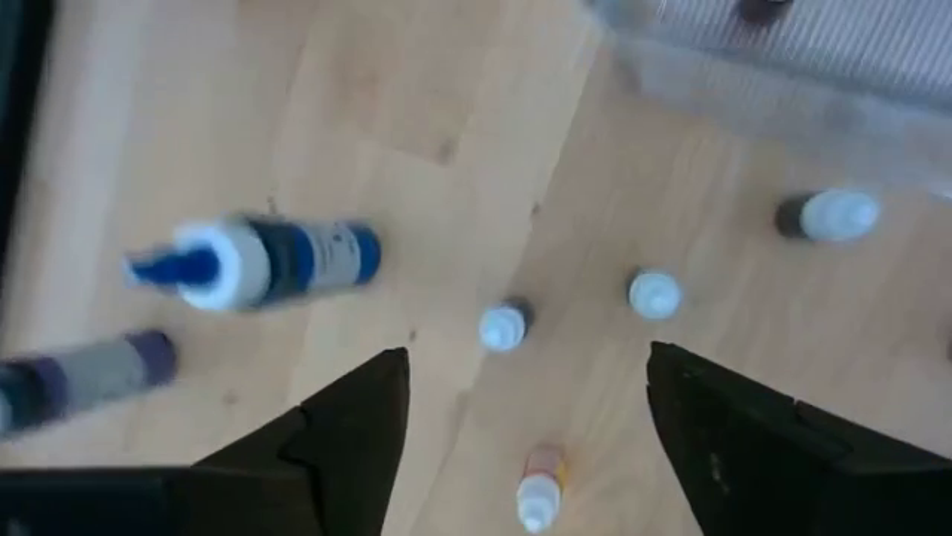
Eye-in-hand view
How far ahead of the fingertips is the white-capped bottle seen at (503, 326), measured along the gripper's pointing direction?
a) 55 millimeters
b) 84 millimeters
b)

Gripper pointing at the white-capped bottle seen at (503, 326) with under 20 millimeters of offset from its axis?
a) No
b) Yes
a)

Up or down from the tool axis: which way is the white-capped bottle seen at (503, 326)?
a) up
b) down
b)

